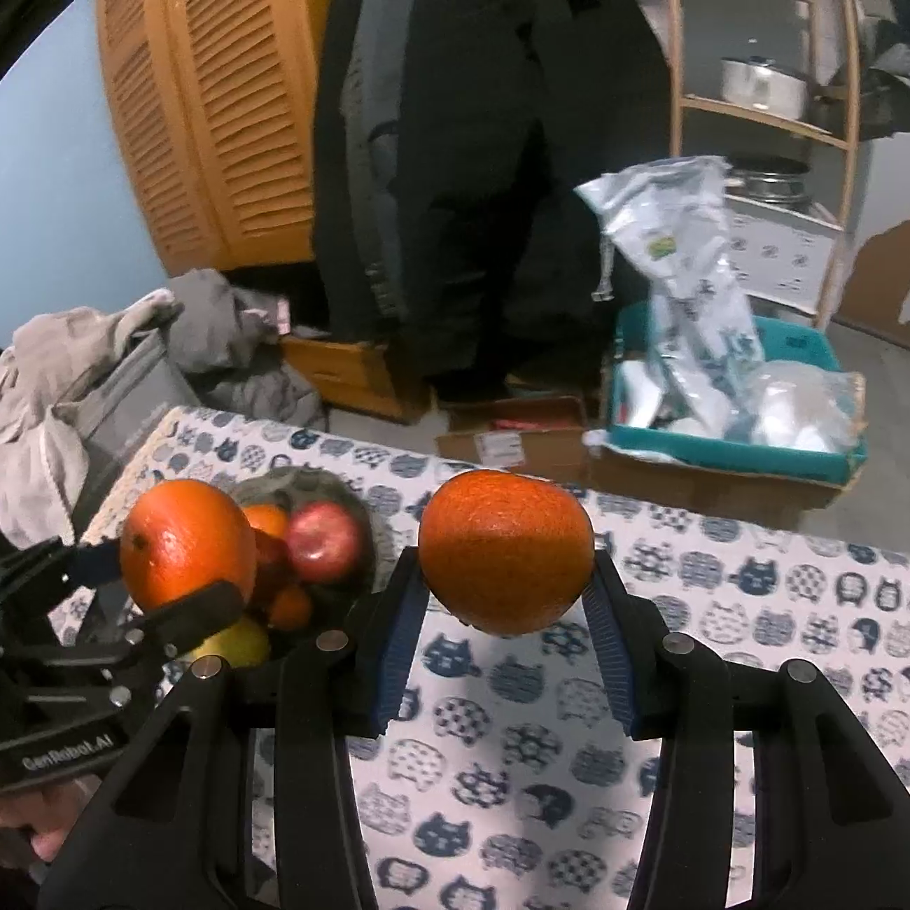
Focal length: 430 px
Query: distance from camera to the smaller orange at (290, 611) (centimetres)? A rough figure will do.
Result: 32 cm
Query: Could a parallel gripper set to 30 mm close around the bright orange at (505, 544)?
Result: nope
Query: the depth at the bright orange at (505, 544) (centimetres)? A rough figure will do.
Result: 10 cm
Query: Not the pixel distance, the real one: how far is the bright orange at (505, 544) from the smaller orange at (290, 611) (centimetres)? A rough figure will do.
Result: 30 cm
